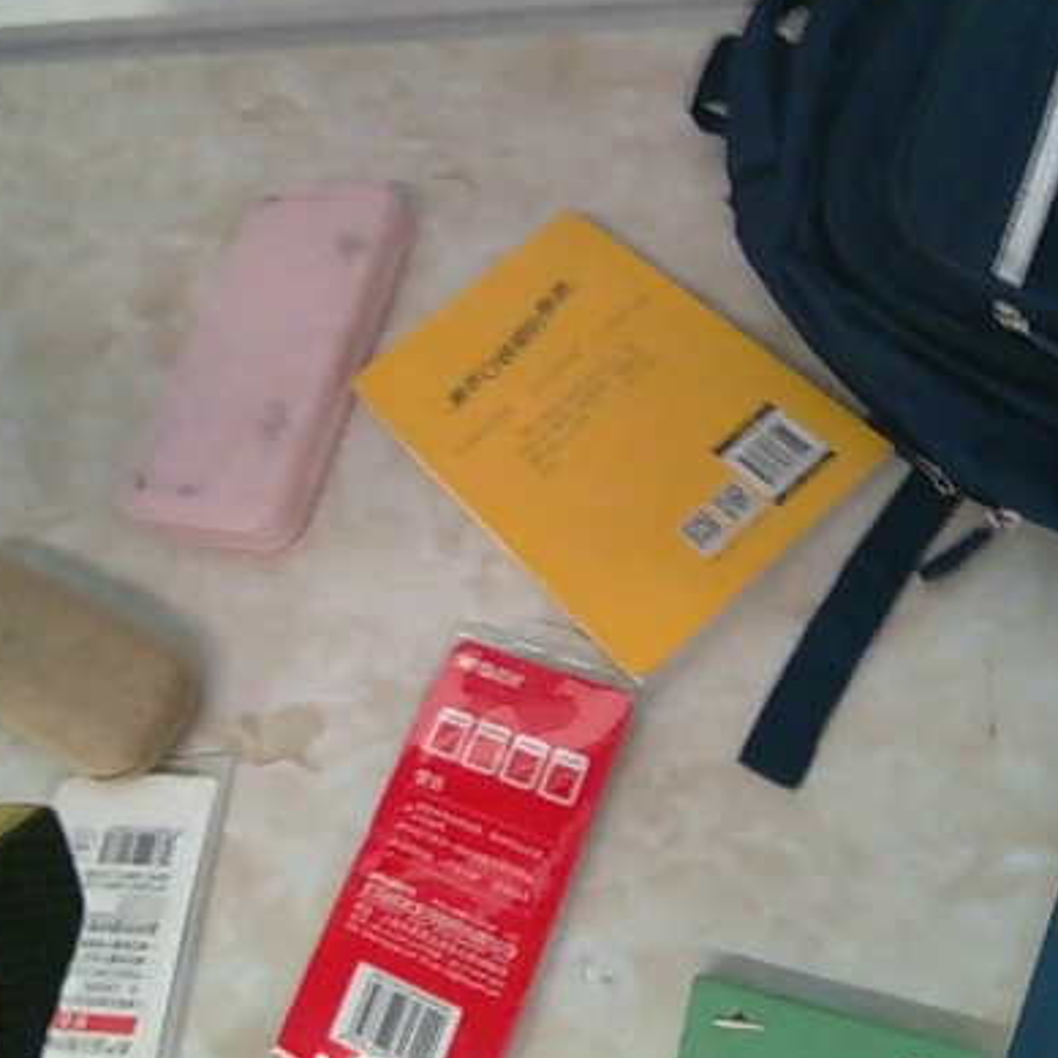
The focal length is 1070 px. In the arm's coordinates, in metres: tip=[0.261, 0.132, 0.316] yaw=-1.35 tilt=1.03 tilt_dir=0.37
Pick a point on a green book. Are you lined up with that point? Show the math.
Green book: at (752, 1040)
Spot straight below the gripper: (797, 1046)
Offset right in the picture ≈ -0.014 m
Offset up in the picture ≈ 0.002 m
Picture right, in the arm's axes = (cos(yaw), sin(yaw)) = (cos(-1.35), sin(-1.35)) = (0.219, -0.976)
Picture up, in the arm's axes = (-sin(yaw), cos(yaw)) = (0.976, 0.219)
Move = offset right * picture right + offset up * picture up = -0.014 * (0.219, -0.976) + 0.002 * (0.976, 0.219) = (-0.001, 0.014) m
Target = tip + move = (0.261, 0.132) + (-0.001, 0.014) = (0.260, 0.146) m
Distance to move = sqrt((-0.001)^2 + 0.014^2) = 0.014 m
Lined up (within 0.02 m)? 0.014 < 0.02, so yes
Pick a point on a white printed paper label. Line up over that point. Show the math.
White printed paper label: at (137, 833)
Spot straight below the gripper: (797, 1046)
Offset right in the picture ≈ -0.255 m
Offset up in the picture ≈ 0.081 m
Picture right, in the arm's axes = (cos(yaw), sin(yaw)) = (cos(-1.35), sin(-1.35)) = (0.219, -0.976)
Picture up, in the arm's axes = (-sin(yaw), cos(yaw)) = (0.976, 0.219)
Move = offset right * picture right + offset up * picture up = -0.255 * (0.219, -0.976) + 0.081 * (0.976, 0.219) = (0.023, 0.267) m
Target = tip + move = (0.261, 0.132) + (0.023, 0.267) = (0.284, 0.399) m
Distance to move = sqrt(0.023^2 + 0.267^2) = 0.268 m
Lined up to begin with (within 0.02 m)? 0.268 >= 0.02, so no
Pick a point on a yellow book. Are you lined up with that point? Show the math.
Yellow book: at (643, 455)
Spot straight below the gripper: (797, 1046)
Offset right in the picture ≈ -0.039 m
Offset up in the picture ≈ 0.221 m
Picture right, in the arm's axes = (cos(yaw), sin(yaw)) = (cos(-1.35), sin(-1.35)) = (0.219, -0.976)
Picture up, in the arm's axes = (-sin(yaw), cos(yaw)) = (0.976, 0.219)
Move = offset right * picture right + offset up * picture up = -0.039 * (0.219, -0.976) + 0.221 * (0.976, 0.219) = (0.207, 0.086) m
Target = tip + move = (0.261, 0.132) + (0.207, 0.086) = (0.468, 0.218) m
Distance to move = sqrt(0.207^2 + 0.086^2) = 0.224 m
Lined up (within 0.02 m)? 0.224 >= 0.02, so no
